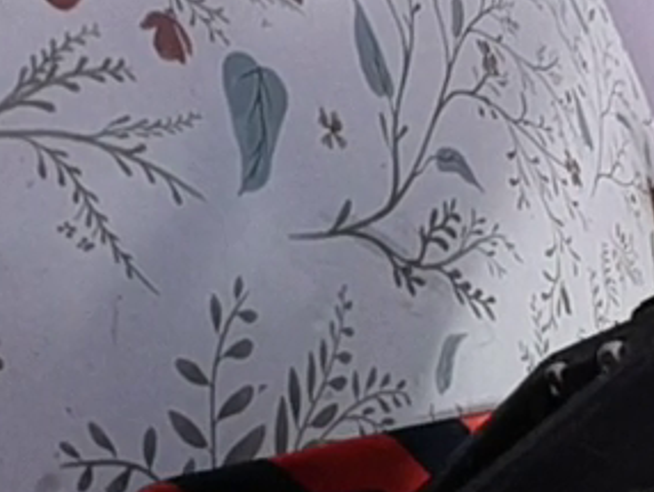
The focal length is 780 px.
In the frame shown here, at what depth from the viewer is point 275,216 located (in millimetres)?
154

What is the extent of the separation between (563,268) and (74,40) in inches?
8.19

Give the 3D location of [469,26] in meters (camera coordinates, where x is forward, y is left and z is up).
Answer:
(0.276, -0.051, 0.081)

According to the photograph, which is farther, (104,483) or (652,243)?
(652,243)

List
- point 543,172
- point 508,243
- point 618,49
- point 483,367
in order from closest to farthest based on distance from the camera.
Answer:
point 483,367 < point 508,243 < point 543,172 < point 618,49

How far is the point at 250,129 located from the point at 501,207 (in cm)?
11.8

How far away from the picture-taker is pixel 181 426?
119 mm

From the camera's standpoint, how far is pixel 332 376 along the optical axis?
6.02 inches

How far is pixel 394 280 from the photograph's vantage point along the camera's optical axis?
18.3cm

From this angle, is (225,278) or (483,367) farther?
(483,367)

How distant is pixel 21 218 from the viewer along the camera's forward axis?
10.7 cm

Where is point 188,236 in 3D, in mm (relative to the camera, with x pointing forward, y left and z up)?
(133, 24, 2)

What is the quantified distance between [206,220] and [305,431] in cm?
4.3

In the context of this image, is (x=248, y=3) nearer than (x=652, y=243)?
Yes

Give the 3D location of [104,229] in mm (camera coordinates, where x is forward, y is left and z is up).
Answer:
(119, 35, 3)

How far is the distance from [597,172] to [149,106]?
280 mm

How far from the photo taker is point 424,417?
176mm

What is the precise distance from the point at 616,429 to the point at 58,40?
4.06 inches

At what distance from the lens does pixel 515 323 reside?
23.2 cm

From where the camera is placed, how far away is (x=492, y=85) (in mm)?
277

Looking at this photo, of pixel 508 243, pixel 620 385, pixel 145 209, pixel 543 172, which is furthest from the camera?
pixel 543 172

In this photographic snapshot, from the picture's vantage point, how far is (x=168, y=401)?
0.119 metres

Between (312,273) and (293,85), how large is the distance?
0.044 m
